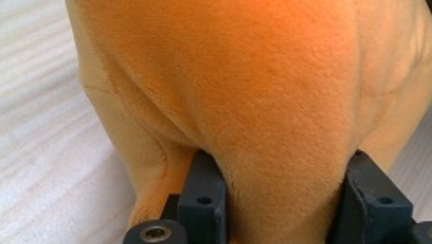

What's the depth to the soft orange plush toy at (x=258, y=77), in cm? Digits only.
7.5
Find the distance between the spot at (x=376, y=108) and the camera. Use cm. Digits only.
9.3
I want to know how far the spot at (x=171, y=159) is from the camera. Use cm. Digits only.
10.2
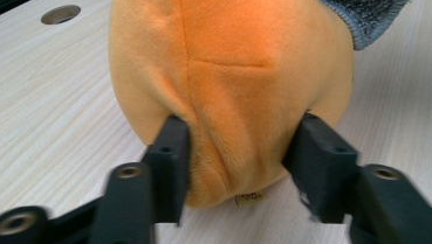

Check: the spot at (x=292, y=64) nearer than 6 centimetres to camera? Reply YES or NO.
NO
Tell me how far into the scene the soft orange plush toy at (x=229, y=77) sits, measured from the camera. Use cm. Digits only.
7.8
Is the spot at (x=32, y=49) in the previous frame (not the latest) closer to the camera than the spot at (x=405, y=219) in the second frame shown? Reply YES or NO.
NO
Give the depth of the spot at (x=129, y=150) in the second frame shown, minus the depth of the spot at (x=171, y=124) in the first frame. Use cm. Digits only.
8.7
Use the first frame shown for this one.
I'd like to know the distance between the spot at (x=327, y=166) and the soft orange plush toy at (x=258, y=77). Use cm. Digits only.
2.5
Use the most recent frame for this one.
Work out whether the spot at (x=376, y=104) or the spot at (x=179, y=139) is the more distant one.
spot at (x=376, y=104)
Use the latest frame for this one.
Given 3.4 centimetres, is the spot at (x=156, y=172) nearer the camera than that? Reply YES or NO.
NO
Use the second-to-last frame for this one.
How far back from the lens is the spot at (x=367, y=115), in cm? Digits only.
9.2
